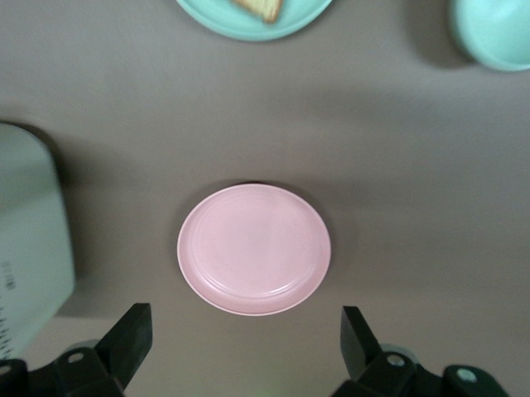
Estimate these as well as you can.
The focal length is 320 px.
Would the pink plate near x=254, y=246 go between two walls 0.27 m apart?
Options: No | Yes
Yes
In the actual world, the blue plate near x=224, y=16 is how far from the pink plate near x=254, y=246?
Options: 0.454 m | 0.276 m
0.276 m
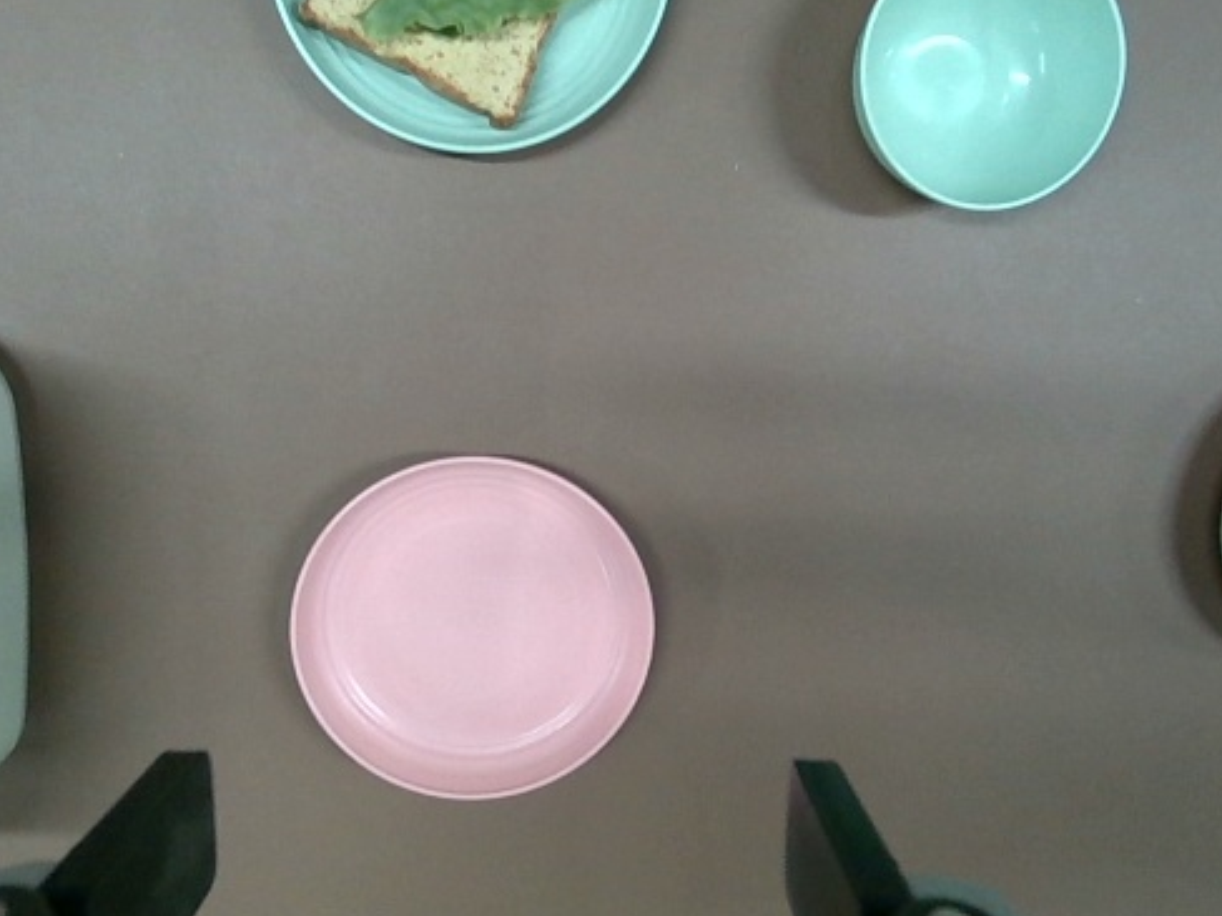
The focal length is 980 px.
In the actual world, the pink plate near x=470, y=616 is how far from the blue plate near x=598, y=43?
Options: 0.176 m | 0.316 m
0.316 m
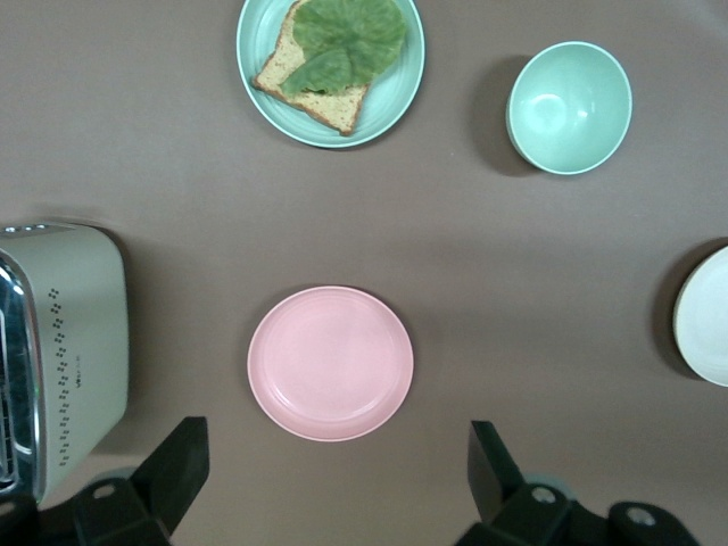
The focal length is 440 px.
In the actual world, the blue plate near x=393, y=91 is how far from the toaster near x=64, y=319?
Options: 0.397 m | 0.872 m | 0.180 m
0.397 m
